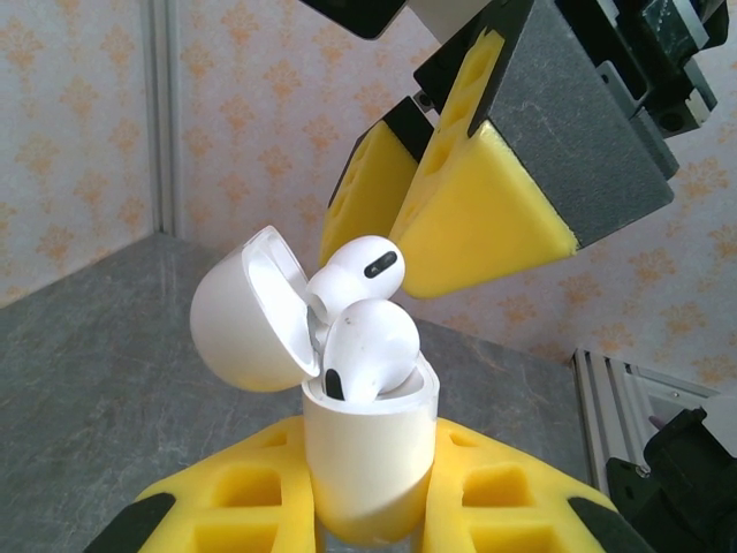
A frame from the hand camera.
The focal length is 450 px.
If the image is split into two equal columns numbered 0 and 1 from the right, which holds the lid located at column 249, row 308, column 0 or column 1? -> column 1
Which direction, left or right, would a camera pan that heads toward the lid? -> left
